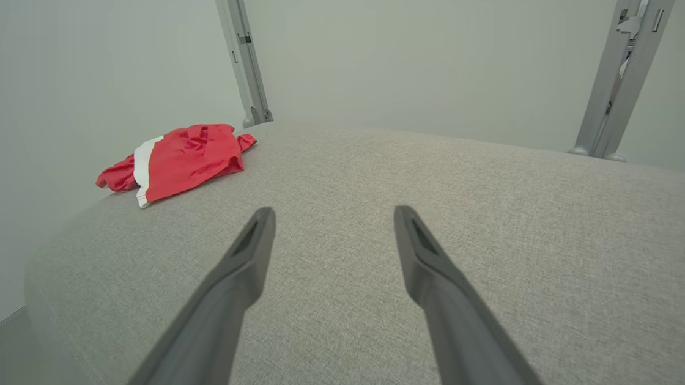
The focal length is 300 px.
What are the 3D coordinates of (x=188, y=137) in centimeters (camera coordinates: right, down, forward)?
(-26.3, -9.4, 50.0)

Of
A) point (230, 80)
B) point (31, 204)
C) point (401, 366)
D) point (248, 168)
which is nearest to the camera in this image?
point (401, 366)

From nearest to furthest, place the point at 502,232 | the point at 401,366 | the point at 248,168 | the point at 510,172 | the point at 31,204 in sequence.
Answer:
the point at 401,366, the point at 502,232, the point at 510,172, the point at 248,168, the point at 31,204

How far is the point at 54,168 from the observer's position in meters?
0.624

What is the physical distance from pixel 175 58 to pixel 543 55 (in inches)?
34.99

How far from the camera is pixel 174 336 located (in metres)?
0.060

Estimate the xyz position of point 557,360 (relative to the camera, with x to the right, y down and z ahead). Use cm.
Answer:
(12.5, 9.7, 17.8)

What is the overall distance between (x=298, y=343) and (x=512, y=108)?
0.704 meters

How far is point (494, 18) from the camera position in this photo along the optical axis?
63.2 centimetres

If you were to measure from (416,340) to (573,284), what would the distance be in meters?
0.120

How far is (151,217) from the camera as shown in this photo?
0.358 m

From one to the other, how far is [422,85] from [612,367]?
72.2 centimetres

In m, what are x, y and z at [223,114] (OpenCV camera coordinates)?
(-0.391, -0.257, 0.971)

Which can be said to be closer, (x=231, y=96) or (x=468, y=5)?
(x=468, y=5)

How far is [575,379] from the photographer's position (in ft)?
0.555

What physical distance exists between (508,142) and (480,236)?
0.573 m

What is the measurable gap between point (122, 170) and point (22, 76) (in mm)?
371

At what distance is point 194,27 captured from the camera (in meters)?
0.826

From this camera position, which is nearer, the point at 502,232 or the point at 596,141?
the point at 502,232

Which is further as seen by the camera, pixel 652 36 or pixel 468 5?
pixel 468 5

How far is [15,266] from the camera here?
0.597 meters

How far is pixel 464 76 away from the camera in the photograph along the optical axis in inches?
28.31

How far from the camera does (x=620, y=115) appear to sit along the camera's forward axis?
0.595 meters
